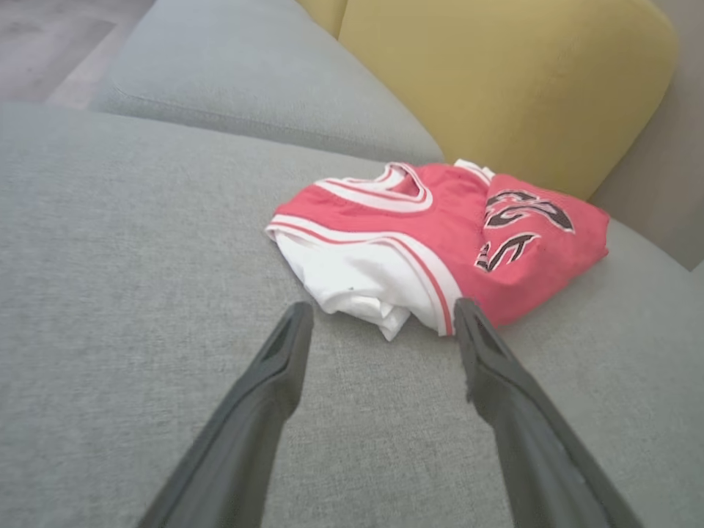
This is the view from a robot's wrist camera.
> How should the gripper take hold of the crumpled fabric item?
Pinch a fold gently and lift slowly.
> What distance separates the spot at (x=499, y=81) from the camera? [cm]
Relative to the camera, the spot at (x=499, y=81) sits at a depth of 61.3 cm.
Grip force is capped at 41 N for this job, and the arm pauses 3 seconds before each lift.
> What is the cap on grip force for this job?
The grip force is capped at 41 N.
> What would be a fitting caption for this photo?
Gripper approaching a crumpled jersey
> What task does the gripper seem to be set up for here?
It seems to be about to pick up or tidy the clothing lying on the sofa.
